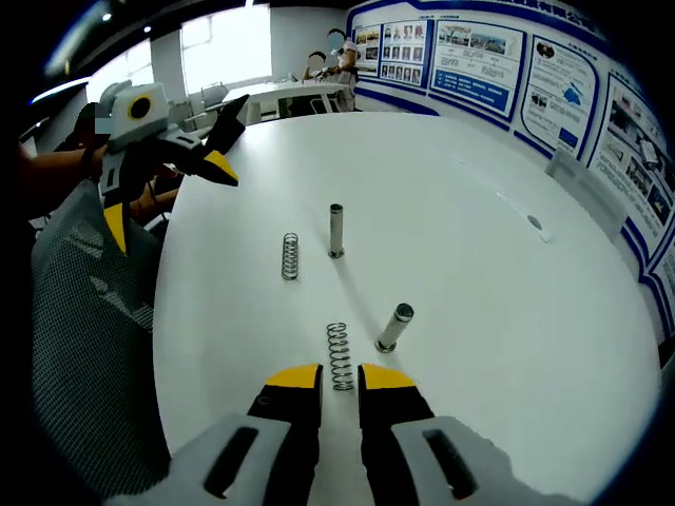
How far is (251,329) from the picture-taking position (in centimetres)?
17.1

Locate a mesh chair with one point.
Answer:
(85, 316)

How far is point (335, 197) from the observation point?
295 mm

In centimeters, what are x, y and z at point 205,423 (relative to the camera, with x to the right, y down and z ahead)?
(-10.5, 12.6, 11.2)

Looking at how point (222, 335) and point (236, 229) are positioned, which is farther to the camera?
point (236, 229)

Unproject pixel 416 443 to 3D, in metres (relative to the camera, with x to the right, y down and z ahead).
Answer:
(0.020, 0.050, 0.043)

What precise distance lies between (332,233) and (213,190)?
250 millimetres

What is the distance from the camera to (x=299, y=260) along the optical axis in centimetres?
22.1

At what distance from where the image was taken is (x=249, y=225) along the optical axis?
10.04 inches

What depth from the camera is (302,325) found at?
17.7 centimetres

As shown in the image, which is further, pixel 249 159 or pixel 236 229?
pixel 249 159

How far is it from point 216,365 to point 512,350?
269mm

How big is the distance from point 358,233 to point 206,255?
17.8cm

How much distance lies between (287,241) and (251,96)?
6.617 ft

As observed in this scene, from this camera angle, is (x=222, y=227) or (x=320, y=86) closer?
(x=222, y=227)

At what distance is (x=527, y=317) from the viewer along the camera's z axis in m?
0.18

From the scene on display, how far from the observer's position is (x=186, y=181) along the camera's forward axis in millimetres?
341

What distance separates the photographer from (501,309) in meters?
0.19
